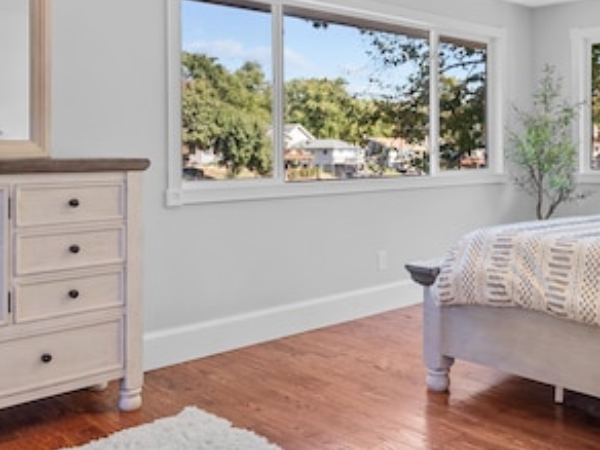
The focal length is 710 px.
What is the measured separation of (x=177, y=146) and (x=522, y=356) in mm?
2020

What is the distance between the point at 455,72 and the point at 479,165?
79cm

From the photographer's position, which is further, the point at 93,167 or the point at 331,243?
the point at 331,243

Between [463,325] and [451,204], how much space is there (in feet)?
7.38

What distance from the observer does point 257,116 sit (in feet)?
13.7

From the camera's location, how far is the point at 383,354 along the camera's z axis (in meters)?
3.81

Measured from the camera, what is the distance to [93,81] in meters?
3.47

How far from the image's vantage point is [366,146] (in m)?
4.82

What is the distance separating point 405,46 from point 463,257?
238cm

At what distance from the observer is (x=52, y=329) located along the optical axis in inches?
116

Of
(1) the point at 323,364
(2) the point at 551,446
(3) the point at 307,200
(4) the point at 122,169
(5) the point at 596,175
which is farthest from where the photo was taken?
(5) the point at 596,175

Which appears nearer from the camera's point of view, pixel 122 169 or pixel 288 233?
pixel 122 169

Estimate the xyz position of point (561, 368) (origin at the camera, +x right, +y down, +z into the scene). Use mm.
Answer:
(1055, 576, 2780)

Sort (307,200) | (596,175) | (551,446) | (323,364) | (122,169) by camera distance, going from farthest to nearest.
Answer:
(596,175)
(307,200)
(323,364)
(122,169)
(551,446)

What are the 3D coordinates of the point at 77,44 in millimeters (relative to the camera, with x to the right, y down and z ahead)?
(-1030, -855, 3410)

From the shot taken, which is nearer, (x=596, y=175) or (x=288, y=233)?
(x=288, y=233)

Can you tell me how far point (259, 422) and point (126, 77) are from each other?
179cm

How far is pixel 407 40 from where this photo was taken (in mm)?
4991

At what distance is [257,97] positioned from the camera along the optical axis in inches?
164

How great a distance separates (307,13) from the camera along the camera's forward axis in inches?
172

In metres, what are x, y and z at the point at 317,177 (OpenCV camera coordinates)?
(0.12, -0.31, 4.51)

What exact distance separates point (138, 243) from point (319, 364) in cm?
115

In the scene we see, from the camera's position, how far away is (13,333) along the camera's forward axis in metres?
2.86
